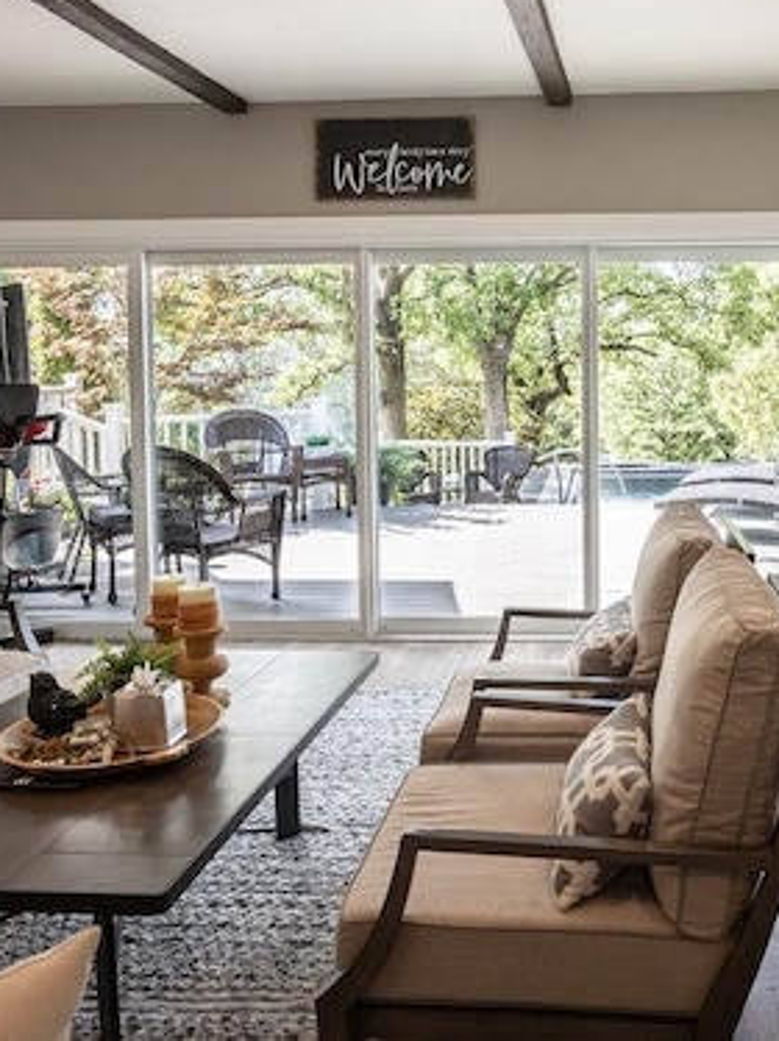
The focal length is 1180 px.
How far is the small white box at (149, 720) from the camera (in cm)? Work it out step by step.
Edge pixels: (111, 715), (187, 715)
Real size ≈ 14.9 cm
Size in the image = 187 - 111 = 76 px
Distance = focal length · real size / size in the image = 1180 · 14.9 / 76 = 231.3 cm
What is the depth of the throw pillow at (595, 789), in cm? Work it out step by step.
Edge pixels: (639, 696), (560, 910)
Real size ≈ 36.3 cm
Size in the image = √((639 - 560)² + (910 - 696)²) = 228 px
Distance = focal length · real size / size in the image = 1180 · 36.3 / 228 = 187.9 cm
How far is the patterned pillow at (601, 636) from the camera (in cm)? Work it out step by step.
Edge pixels: (624, 597), (624, 675)
Real size ≈ 18.7 cm
Size in the image = 675 - 597 = 78 px
Distance = focal length · real size / size in the image = 1180 · 18.7 / 78 = 282.9 cm
